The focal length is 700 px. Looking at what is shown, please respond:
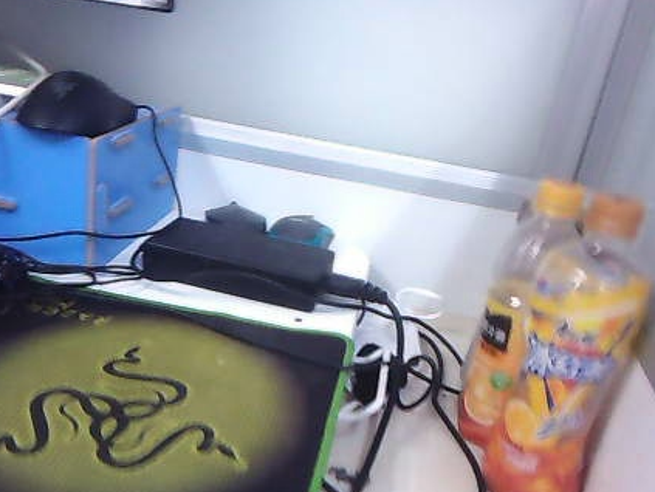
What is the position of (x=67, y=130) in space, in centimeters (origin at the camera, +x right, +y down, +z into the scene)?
(-20.3, -9.0, 54.9)

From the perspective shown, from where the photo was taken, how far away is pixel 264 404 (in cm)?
44.7

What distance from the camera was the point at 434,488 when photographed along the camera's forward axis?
0.499 meters

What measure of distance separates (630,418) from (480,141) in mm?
366

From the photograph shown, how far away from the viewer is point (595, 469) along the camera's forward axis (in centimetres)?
47.2

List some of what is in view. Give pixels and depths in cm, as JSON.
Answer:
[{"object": "black power adapter", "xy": [234, 263], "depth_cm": 58.2}, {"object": "green-edged mouse mat", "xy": [104, 403], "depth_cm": 42.6}]

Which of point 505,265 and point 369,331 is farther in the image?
point 369,331

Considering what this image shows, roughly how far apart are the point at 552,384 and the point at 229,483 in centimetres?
21.6

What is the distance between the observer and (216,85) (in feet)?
2.462

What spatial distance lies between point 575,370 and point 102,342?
31.7 centimetres

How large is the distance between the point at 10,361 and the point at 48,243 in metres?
0.153

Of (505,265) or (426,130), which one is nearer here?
(505,265)

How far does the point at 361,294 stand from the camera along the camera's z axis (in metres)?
0.598

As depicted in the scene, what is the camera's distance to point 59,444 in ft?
1.260

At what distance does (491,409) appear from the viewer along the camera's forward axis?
1.751 ft

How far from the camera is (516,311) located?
504mm

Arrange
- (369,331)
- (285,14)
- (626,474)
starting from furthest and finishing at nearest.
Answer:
(285,14) → (369,331) → (626,474)

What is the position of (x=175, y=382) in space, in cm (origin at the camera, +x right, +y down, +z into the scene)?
(-10.0, 9.0, 45.7)
